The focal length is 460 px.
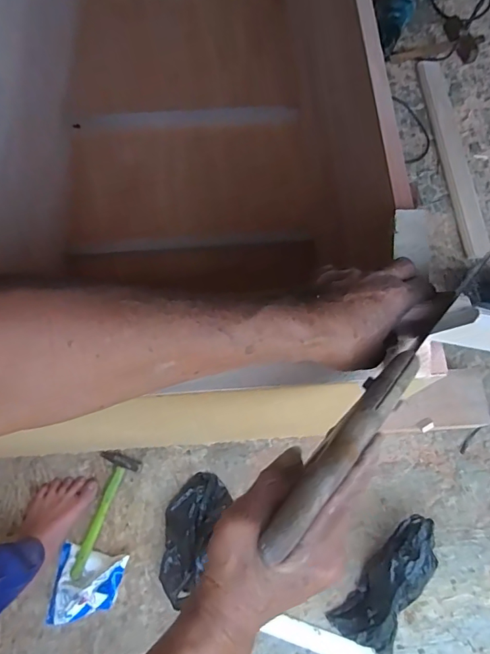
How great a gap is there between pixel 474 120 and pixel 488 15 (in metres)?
0.39

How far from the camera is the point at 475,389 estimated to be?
3.126ft

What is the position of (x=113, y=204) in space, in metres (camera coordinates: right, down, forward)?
(-0.311, -0.289, 1.102)

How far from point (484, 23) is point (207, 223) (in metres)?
1.09

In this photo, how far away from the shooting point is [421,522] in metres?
0.82

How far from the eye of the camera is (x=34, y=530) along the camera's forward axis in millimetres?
886

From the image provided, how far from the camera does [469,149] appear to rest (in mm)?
1250

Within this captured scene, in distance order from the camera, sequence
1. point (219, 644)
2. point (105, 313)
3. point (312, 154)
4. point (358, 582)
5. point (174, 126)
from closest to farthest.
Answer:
point (105, 313) → point (219, 644) → point (358, 582) → point (312, 154) → point (174, 126)

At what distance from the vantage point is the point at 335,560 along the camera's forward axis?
0.27m

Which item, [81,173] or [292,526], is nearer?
[292,526]

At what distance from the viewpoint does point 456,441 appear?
0.99 m

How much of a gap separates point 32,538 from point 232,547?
758mm

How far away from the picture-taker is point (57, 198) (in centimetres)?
109.1

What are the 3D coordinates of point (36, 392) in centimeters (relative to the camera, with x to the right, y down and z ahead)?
(-10.6, 3.4, 23.6)

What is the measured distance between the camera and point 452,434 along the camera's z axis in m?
1.00

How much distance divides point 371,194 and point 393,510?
657 millimetres

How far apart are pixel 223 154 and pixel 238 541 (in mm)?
993

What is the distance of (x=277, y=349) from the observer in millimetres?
310

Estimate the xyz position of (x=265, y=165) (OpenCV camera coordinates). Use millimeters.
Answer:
(48, -373, 1068)

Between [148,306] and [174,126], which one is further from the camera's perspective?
[174,126]

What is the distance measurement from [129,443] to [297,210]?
0.62 meters

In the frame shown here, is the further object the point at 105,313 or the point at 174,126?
the point at 174,126

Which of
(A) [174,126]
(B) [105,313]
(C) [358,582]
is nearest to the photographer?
(B) [105,313]
